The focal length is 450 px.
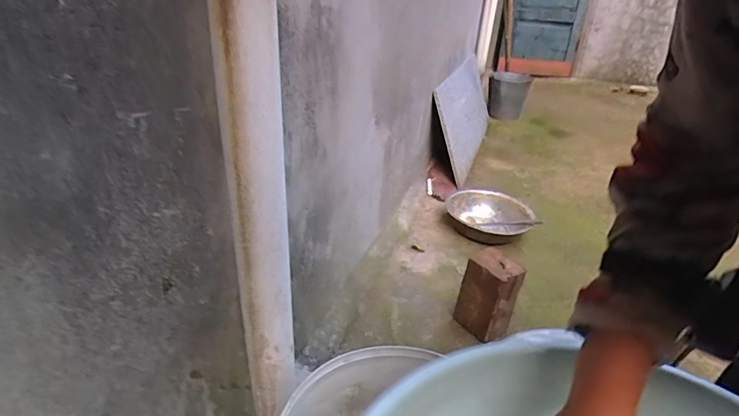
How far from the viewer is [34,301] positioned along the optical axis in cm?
37.1

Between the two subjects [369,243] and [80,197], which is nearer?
[80,197]

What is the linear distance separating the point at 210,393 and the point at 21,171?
0.458 metres

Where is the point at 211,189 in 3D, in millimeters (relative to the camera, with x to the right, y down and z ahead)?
(-202, -24, 570)

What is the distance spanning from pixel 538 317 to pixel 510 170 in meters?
1.277

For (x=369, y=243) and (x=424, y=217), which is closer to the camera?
(x=369, y=243)

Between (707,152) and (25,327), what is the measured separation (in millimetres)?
538

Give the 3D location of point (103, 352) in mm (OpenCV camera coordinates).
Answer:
(-270, 146, 451)

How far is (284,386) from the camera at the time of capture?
2.365ft

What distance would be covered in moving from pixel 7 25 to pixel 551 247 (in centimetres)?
162.2

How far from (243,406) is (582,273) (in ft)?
3.627

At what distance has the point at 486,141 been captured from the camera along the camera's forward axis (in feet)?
9.106

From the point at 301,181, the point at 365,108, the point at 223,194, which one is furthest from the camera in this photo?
the point at 365,108

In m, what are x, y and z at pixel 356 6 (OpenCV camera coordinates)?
(-0.027, -0.414, 0.917)

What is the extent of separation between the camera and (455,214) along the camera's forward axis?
5.826ft

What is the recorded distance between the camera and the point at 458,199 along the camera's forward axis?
1799 mm

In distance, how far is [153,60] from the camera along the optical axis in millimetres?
442

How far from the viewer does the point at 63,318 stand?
40.1 centimetres

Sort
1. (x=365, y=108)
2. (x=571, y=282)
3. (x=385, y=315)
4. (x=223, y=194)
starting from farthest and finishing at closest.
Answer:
1. (x=571, y=282)
2. (x=385, y=315)
3. (x=365, y=108)
4. (x=223, y=194)

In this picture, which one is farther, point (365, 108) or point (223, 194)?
point (365, 108)

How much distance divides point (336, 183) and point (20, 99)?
2.348 feet

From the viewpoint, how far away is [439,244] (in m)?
1.617

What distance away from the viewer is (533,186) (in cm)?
218.8
